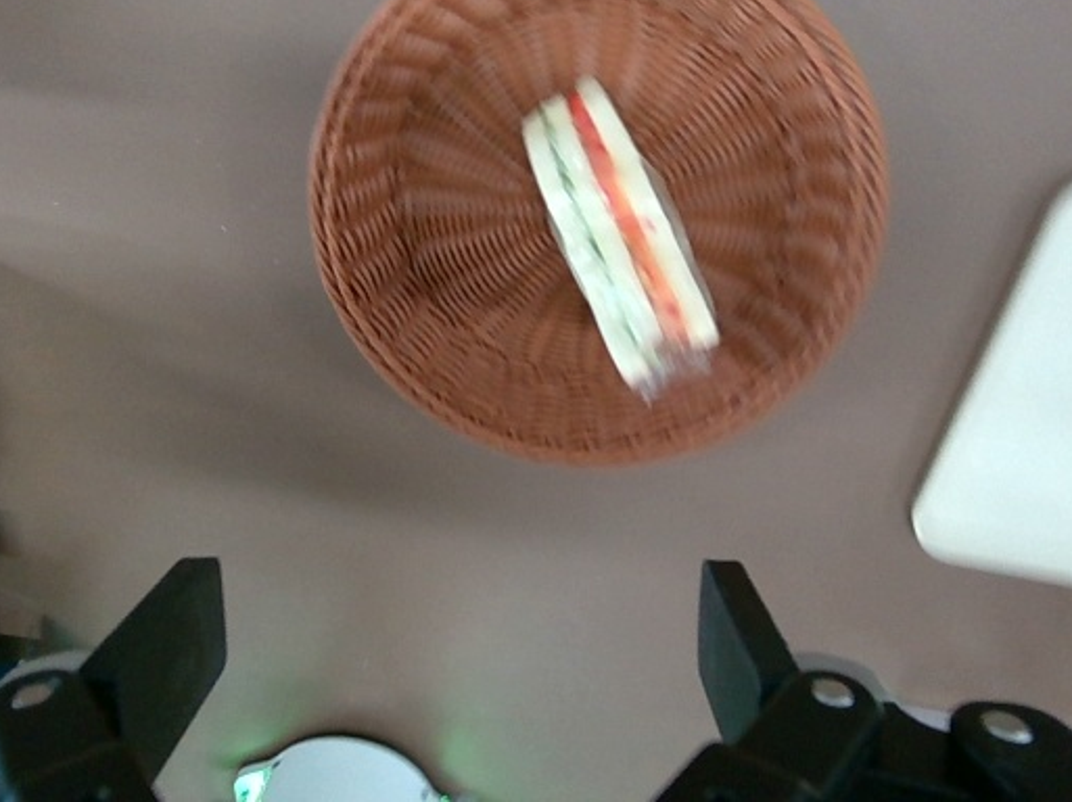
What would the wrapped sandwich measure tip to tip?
15.2cm
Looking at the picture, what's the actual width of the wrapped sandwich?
5.3cm
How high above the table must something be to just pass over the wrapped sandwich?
12.8cm
